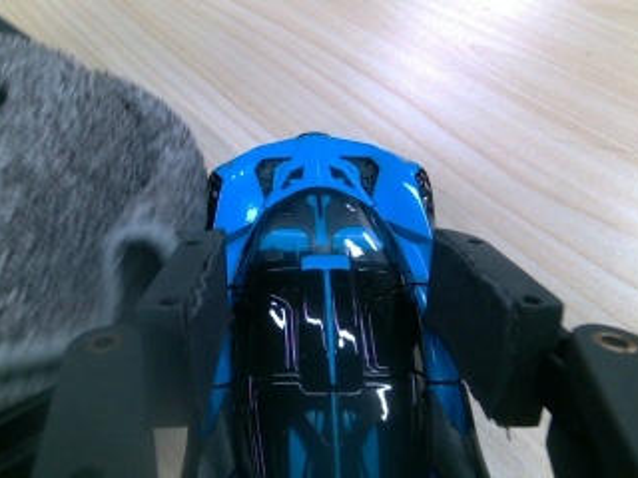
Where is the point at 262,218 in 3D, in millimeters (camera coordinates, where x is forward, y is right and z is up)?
(106, -14, 5)

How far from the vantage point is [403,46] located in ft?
0.660

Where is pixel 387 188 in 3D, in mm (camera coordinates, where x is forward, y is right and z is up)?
(114, 18, 13)

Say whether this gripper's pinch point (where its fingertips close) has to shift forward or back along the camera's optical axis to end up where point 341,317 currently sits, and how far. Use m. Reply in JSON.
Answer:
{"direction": "back", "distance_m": 0.031}

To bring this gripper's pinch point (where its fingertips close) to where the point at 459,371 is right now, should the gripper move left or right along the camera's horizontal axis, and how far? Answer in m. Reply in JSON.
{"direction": "right", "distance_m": 0.025}

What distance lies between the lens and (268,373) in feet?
0.258

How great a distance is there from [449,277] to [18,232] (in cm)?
9.1

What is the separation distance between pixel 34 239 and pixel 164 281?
43 mm

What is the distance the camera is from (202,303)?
0.072 metres

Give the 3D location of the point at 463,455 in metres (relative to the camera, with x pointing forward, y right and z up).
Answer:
(0.076, 0.025, -0.037)

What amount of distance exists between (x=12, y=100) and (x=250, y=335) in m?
0.093

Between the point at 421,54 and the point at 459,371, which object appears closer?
the point at 459,371

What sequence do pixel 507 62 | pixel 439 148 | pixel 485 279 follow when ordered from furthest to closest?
pixel 507 62 → pixel 439 148 → pixel 485 279

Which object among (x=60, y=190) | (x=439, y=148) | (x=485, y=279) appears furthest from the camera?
(x=439, y=148)

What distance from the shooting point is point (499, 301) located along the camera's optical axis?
0.232ft

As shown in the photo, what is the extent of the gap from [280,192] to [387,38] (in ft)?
0.421

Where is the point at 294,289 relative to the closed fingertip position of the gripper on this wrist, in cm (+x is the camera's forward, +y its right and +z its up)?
(-2.7, -0.6, -0.4)

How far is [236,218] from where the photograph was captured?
0.107 m

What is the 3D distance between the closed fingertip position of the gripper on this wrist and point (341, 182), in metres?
0.022

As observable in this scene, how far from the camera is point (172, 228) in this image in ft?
0.348

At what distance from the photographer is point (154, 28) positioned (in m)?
0.209

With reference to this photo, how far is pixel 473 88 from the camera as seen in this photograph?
186mm

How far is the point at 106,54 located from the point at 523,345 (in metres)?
0.213

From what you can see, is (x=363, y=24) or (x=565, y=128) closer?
(x=565, y=128)

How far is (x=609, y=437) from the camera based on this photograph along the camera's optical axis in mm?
52

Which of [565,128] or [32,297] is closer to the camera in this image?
[32,297]

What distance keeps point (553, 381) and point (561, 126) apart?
0.139m
